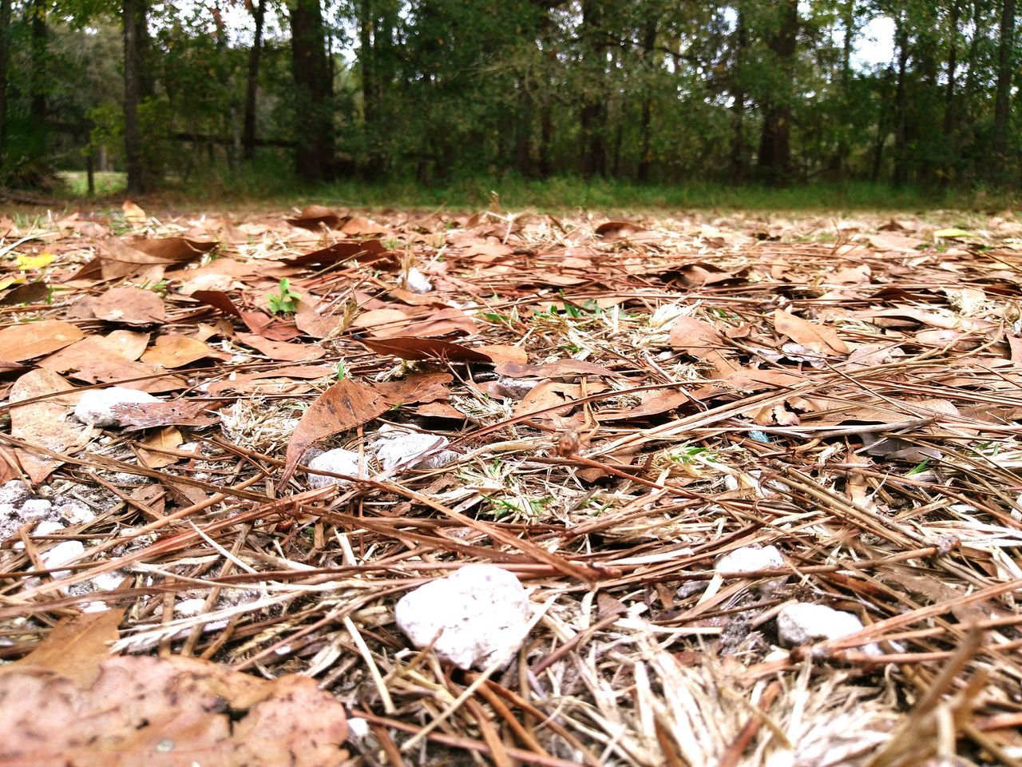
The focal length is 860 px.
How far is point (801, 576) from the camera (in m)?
0.273
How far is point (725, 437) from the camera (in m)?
0.353
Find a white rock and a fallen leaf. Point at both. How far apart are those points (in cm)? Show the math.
White rock: at (468, 616), depth ≈ 25.3 cm
Fallen leaf: at (424, 349), depth ≈ 40.2 cm
Difference across the image ≈ 8.9 cm
Depth difference = 40.2 − 25.3 = 14.9 cm
Distance = √(difference across the image² + depth difference²) = √(8.9² + 14.9²) = 17.4 cm
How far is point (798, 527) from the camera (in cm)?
29.4
